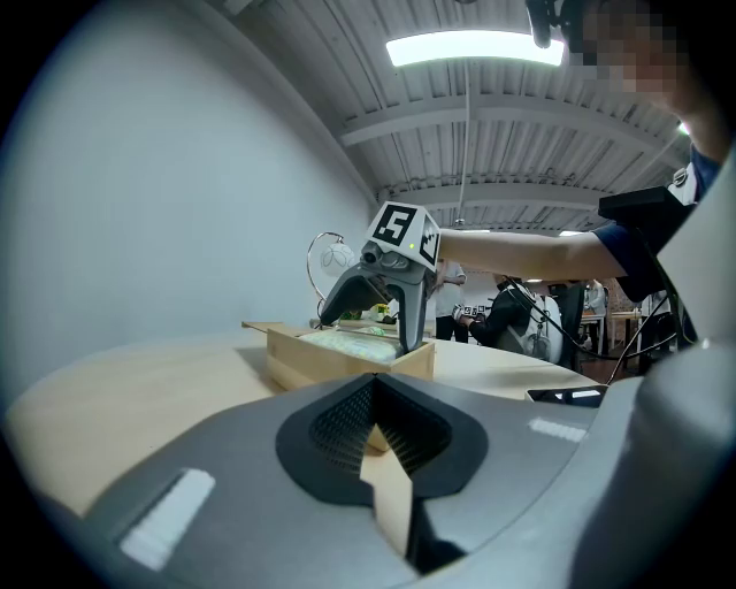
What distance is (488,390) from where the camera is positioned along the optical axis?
224mm

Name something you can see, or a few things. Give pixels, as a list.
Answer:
- box [345,360]

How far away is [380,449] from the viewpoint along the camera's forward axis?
0.405 feet

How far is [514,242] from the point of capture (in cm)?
21.5

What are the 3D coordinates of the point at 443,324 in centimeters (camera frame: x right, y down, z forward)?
(76.6, 34.0, 169.5)

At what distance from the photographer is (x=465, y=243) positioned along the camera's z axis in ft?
0.796

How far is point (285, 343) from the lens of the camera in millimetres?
211

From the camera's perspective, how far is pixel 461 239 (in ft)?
0.797

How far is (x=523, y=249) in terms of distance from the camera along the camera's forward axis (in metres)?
0.208

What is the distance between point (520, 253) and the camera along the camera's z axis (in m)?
0.212

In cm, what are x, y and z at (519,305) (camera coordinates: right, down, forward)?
(93.6, 8.3, 88.4)
